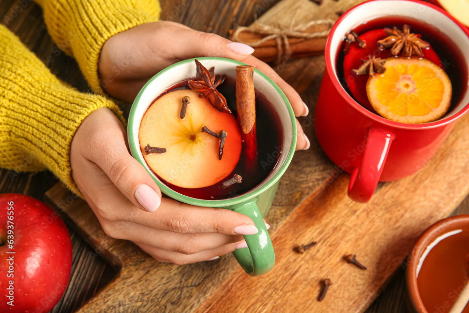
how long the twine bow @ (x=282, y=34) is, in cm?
6.9 centimetres
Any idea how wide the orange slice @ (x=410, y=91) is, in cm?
4.7 centimetres
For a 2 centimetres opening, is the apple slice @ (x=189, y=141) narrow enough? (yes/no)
no
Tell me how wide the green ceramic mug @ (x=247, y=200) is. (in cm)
7.7 centimetres
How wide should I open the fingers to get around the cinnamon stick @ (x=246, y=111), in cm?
0.9 centimetres
